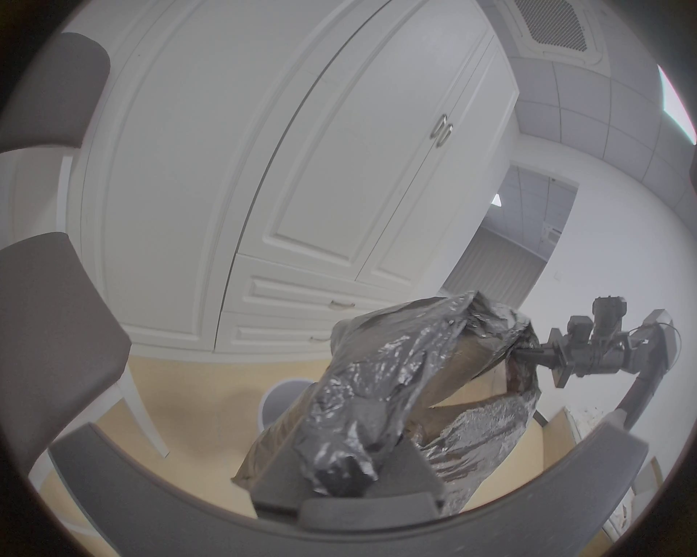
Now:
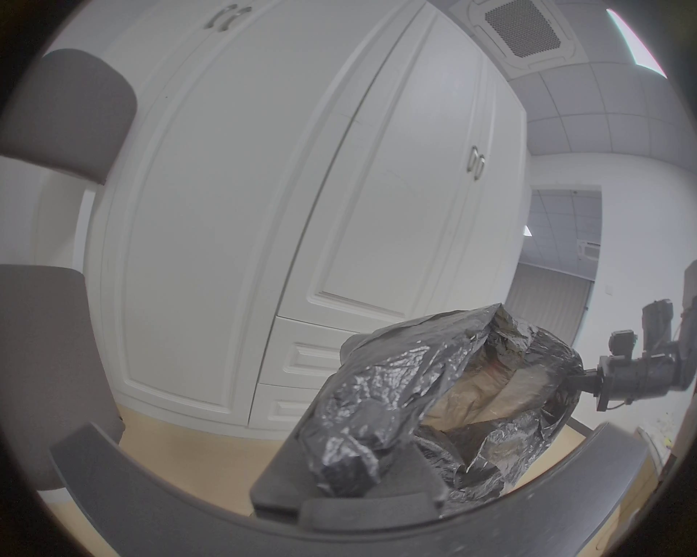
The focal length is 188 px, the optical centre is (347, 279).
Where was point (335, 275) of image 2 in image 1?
[288, 219]
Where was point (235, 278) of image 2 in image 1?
[201, 221]
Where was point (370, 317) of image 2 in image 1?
[318, 257]
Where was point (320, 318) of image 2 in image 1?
[274, 256]
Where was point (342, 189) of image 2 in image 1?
[300, 144]
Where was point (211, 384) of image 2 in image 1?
[182, 315]
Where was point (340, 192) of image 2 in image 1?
[297, 146]
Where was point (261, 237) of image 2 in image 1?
[224, 185]
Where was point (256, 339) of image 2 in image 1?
[220, 273]
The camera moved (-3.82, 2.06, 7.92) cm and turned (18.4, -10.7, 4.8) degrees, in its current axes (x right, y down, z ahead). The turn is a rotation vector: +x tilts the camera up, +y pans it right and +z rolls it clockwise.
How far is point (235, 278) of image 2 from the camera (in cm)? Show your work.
Match in image 1: (201, 221)
Lens distortion: too large to triangulate
Depth by eye ≈ 32.0 cm
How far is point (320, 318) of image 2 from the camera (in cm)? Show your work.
Match in image 1: (274, 256)
Lens distortion: small
With the camera's turn undone = (274, 256) rotated by (-18.4, 10.7, -4.8) degrees = (312, 321)
Disparity in x = 312 − 320 = -8 px, too small to triangulate
Depth by eye ≈ 40.4 cm
